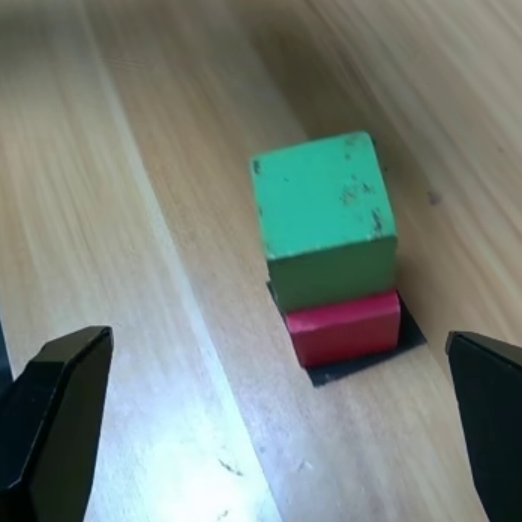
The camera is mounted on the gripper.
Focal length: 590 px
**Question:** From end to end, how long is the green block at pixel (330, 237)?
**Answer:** roughly 5.5 cm

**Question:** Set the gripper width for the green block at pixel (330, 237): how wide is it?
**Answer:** roughly 3.9 cm

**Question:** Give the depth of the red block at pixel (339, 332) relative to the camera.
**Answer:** roughly 21.6 cm

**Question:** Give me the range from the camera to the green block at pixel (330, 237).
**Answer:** roughly 17.8 cm

